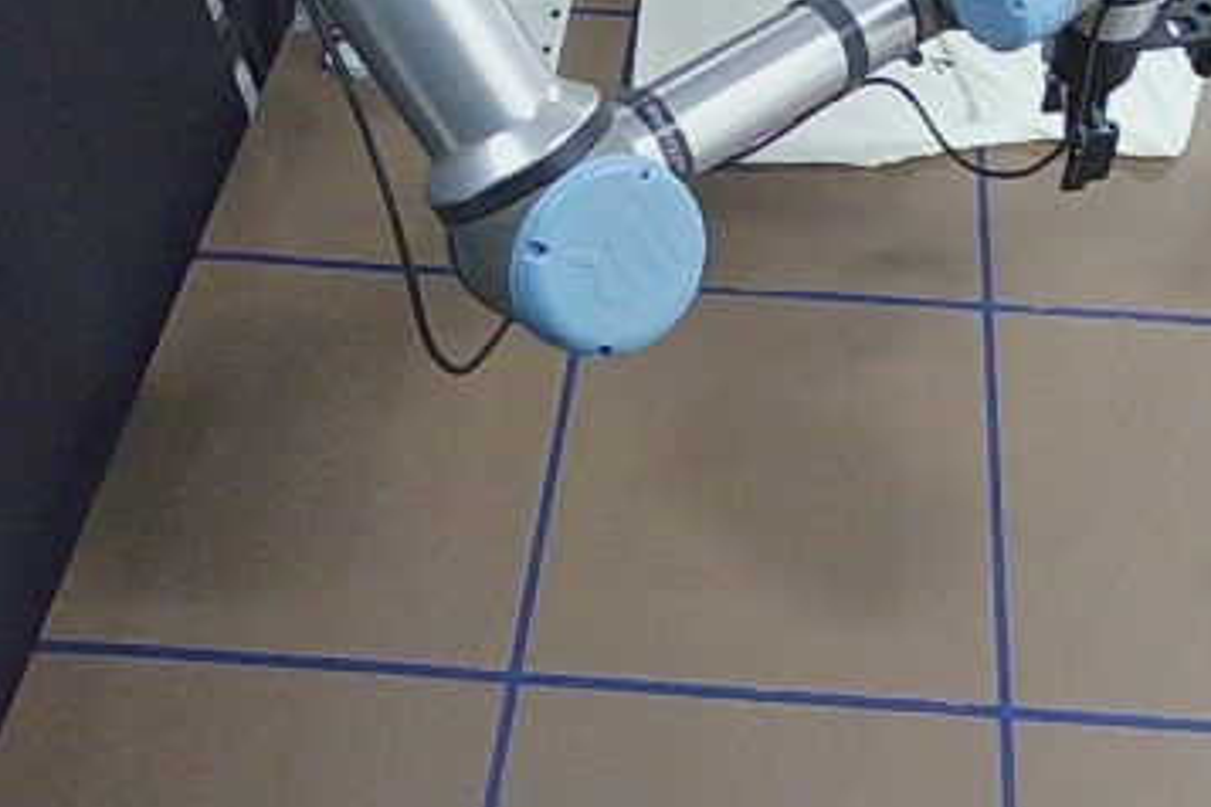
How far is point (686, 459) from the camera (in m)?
1.14
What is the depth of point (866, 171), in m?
1.33
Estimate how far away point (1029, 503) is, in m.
1.11
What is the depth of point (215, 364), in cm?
118.9
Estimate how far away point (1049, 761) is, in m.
0.98
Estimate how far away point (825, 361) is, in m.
1.19
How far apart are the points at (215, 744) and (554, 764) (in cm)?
26.9
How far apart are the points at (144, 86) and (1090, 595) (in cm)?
100.9
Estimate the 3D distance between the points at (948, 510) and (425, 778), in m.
0.49
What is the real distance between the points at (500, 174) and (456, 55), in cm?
6.5
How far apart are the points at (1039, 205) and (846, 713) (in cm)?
58.2
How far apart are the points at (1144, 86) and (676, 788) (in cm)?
91.8
